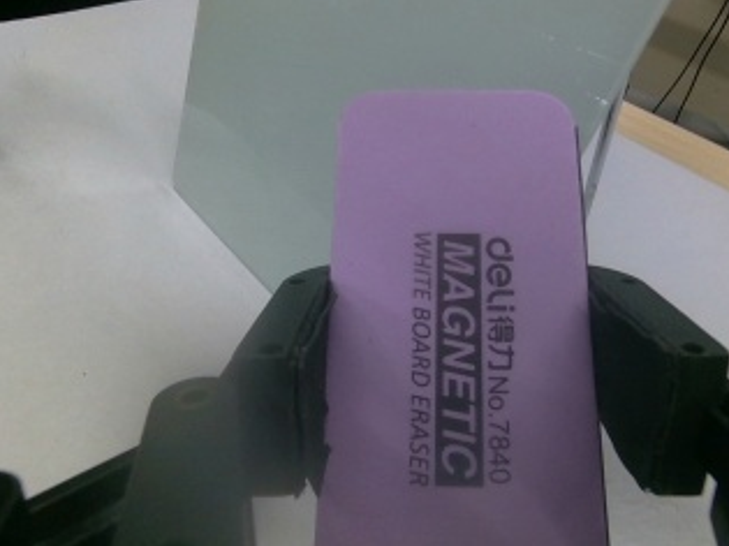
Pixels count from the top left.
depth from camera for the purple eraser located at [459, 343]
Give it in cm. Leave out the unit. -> 7.9
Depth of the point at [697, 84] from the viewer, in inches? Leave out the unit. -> 51.0
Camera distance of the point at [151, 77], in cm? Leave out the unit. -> 40.5
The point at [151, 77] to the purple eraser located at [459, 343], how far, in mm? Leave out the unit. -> 406
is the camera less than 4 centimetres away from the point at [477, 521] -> Nope.
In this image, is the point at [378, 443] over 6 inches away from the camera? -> Nope.
